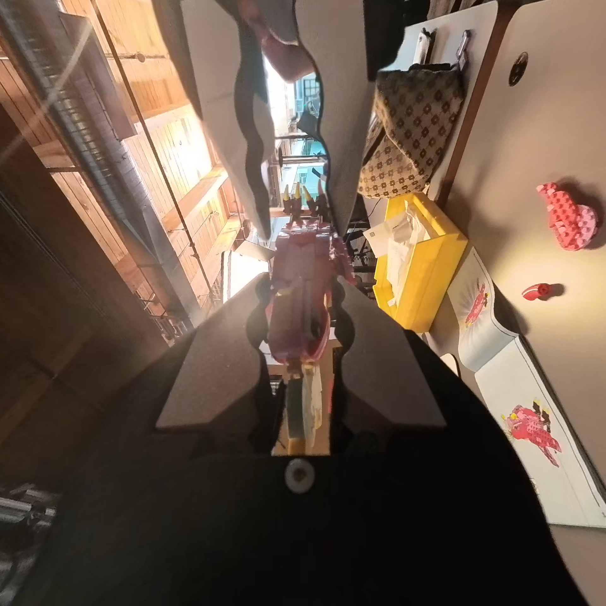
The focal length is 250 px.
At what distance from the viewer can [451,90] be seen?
0.479 m

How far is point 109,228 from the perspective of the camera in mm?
2993

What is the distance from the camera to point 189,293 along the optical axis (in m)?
3.191

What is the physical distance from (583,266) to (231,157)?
353mm

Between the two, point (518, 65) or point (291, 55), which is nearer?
point (291, 55)

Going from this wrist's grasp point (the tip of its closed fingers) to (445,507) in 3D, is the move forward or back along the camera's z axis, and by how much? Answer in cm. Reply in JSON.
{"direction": "back", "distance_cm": 10.6}

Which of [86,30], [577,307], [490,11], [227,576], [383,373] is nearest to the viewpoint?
[227,576]

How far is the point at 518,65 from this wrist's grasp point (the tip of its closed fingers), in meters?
0.480

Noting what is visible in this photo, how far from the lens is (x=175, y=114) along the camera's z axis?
369.8cm

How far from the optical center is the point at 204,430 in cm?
6.2

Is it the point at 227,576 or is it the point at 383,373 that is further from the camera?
the point at 383,373

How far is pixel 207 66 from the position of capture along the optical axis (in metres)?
0.112

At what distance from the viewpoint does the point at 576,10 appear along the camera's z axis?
0.273m

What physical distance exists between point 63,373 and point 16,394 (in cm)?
41.1

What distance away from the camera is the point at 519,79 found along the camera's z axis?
1.161 feet

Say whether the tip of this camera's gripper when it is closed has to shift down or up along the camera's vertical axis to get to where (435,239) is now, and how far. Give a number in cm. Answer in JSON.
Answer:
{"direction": "up", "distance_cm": 10.1}

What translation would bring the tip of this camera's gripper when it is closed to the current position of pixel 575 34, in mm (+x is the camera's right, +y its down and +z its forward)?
(293, -274, 121)

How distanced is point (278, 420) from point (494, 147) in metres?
0.528

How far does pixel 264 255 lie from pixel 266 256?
0.055 feet

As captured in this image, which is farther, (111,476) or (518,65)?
(518,65)

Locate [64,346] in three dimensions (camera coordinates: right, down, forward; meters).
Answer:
(-2.067, 0.376, 2.201)

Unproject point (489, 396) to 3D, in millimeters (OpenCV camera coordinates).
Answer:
(296, 149, 404)

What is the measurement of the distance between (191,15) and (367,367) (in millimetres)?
157

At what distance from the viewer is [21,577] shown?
1.646 meters

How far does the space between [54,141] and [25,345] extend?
185.2cm

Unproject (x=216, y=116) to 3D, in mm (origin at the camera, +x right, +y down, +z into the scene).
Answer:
(-41, -88, 121)

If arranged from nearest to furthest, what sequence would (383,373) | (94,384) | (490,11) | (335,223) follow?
1. (383,373)
2. (335,223)
3. (490,11)
4. (94,384)
